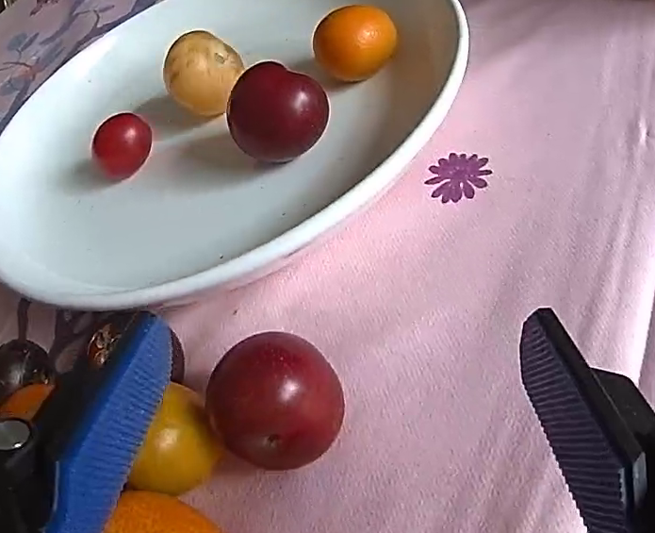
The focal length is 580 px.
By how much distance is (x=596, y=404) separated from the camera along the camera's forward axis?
83 mm

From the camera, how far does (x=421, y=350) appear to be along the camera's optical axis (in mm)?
180

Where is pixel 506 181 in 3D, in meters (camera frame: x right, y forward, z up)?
(0.067, 0.209, 0.031)

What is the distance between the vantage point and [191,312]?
218 mm

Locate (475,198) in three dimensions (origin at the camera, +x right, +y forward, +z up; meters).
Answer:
(0.055, 0.209, 0.024)

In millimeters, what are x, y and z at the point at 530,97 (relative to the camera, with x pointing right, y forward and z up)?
(87, 231, 71)

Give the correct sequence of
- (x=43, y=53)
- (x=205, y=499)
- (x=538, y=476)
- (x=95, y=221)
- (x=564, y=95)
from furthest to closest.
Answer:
1. (x=43, y=53)
2. (x=95, y=221)
3. (x=564, y=95)
4. (x=205, y=499)
5. (x=538, y=476)

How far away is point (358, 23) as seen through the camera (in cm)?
24.5

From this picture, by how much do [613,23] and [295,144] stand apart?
6.69 inches

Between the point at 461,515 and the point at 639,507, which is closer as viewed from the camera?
the point at 639,507

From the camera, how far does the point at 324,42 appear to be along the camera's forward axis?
0.819 feet

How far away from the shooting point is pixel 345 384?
0.18m

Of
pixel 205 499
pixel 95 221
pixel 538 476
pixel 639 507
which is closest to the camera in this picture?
pixel 639 507

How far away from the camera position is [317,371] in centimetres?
15.4

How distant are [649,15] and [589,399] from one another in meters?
0.24

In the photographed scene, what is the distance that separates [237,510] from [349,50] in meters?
0.19

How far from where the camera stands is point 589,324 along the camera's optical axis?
16.3 cm

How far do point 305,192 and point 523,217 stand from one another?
0.09 meters

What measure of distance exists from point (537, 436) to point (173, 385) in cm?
10.4

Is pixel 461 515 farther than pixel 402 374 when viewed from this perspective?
No

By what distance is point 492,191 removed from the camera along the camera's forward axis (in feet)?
0.68

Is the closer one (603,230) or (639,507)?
(639,507)
